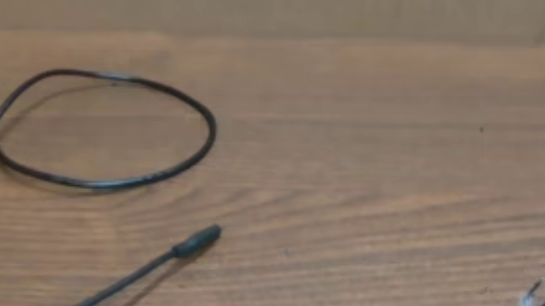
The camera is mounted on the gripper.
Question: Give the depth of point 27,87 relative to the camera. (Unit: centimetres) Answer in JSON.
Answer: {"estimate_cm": 49.8}

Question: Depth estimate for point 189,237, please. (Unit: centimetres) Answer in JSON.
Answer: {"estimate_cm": 35.4}

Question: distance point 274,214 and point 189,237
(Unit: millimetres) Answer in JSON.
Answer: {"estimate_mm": 59}

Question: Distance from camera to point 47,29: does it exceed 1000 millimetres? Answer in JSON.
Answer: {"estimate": false}

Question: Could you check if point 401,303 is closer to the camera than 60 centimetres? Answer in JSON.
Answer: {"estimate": true}

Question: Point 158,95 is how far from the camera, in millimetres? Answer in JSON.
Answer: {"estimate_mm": 503}

